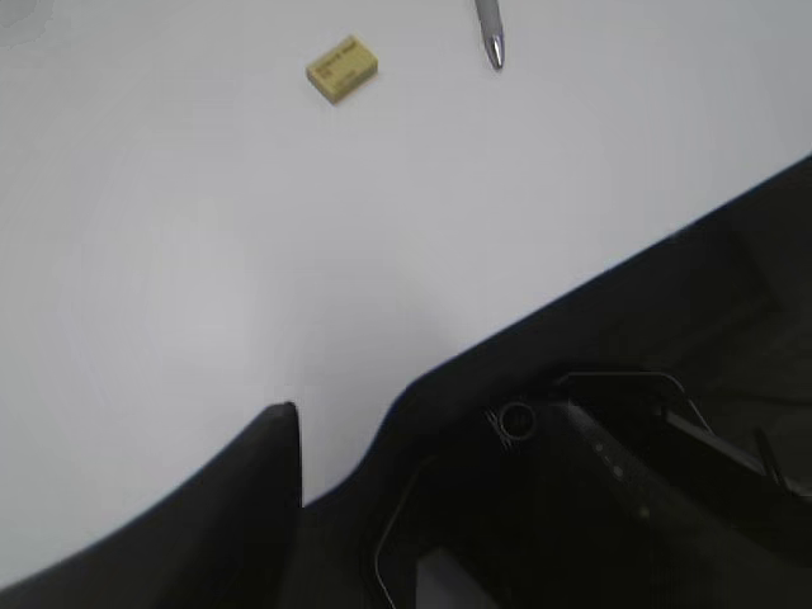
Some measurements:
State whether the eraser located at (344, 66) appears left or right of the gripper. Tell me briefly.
left

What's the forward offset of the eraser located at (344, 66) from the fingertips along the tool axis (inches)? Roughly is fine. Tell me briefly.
Still 10 in.

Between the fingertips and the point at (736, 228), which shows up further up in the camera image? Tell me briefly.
In the camera image, the point at (736, 228) appears further up.

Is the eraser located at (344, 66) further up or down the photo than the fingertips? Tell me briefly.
The eraser located at (344, 66) is further up in the photo.

